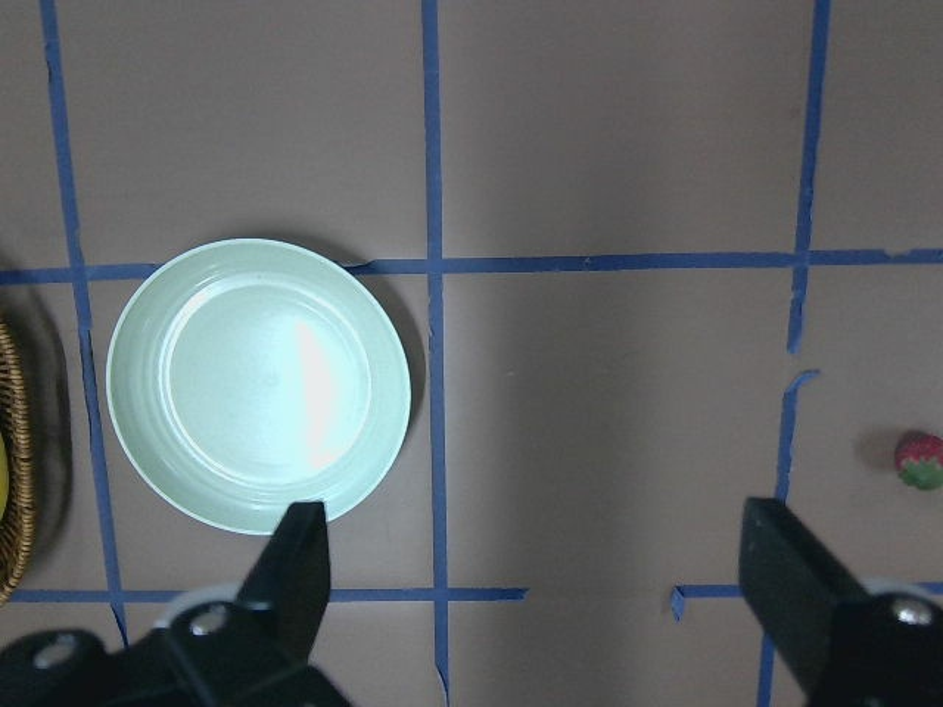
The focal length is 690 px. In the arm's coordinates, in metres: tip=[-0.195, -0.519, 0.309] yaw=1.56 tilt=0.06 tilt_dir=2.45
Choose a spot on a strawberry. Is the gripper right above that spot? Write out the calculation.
Strawberry: at (918, 455)
Spot straight below the gripper: (494, 335)
Offset right in the image ≈ 0.277 m
Offset up in the image ≈ -0.080 m
Image right, in the arm's axes = (cos(yaw), sin(yaw)) = (cos(1.56), sin(1.56)) = (0.011, 1.000)
Image up, in the arm's axes = (-sin(yaw), cos(yaw)) = (-1.000, 0.011)
Move = offset right × image right + offset up × image up = 0.277 × (0.011, 1.000) + (-0.080) × (-1.000, 0.011) = (0.083, 0.276) m
Goal = tip + move = (-0.195, -0.519) + (0.083, 0.276) = (-0.112, -0.243) m
Distance to move = √(0.083² + 0.276²) = 0.288 m
Lined up (within 0.02 m)? 0.288 ≥ 0.02, so no
